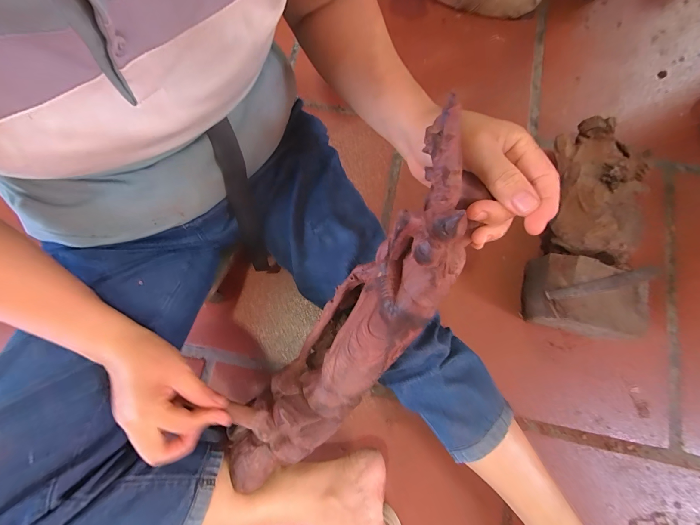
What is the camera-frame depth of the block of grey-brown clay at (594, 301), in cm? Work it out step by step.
Edge pixels: (522, 287), (648, 305)
Physical size across the line of sight ≈ 19.9 cm
Size in the image = sqrt((648 - 522)^2 + (305 - 287)^2) = 127 px
Focal length ≈ 300 px
Distance from the camera = focal length * physical size / size in the image = 300 * 19.9 / 127 = 47.0 cm
